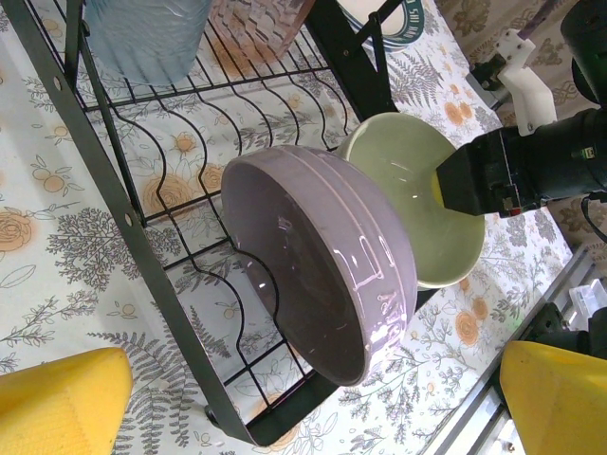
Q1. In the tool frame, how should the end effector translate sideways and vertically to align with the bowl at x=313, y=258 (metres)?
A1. right 0.003 m, down 0.070 m

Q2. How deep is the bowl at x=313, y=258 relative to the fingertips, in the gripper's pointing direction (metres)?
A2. 0.171 m

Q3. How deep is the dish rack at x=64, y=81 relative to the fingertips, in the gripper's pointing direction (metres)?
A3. 0.173 m

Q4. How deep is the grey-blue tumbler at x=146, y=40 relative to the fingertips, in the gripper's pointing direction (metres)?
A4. 0.223 m

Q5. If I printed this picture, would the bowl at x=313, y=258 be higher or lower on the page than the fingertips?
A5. higher

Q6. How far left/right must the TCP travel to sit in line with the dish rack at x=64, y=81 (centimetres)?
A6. left 15.3 cm

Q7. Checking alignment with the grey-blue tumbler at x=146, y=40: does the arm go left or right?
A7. left

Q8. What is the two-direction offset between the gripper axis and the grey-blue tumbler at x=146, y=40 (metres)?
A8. left 0.117 m, up 0.078 m

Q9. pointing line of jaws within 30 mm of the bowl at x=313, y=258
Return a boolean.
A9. false

